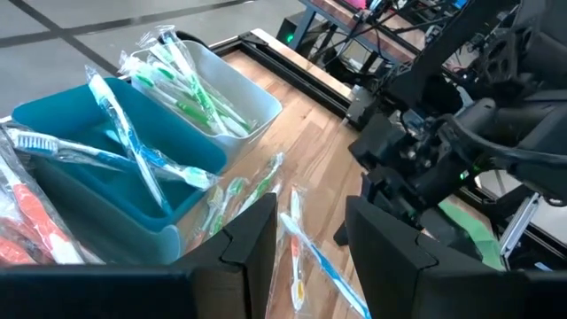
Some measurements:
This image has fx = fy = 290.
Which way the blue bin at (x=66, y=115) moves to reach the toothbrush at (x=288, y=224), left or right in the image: right.
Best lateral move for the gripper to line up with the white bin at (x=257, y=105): left.
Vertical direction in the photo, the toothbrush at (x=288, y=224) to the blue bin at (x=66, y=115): up.
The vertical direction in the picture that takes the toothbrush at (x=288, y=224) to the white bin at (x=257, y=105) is up.
